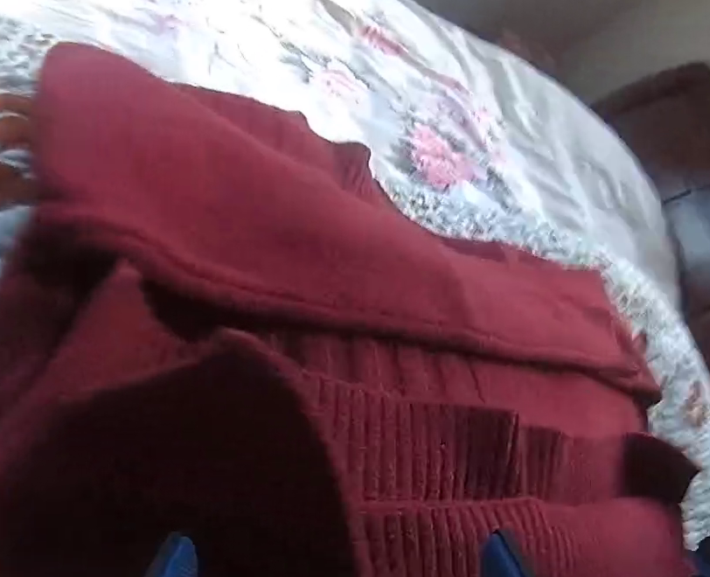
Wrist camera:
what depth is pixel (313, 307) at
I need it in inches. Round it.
It's about 9 inches away.
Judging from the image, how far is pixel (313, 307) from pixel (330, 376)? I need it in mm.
Around 31 millimeters.
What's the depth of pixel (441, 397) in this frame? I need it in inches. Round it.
Around 10 inches.
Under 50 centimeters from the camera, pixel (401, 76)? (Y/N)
N
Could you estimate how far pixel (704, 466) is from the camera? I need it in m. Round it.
Approximately 0.55 meters.
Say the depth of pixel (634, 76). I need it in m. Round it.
Approximately 1.57 meters.
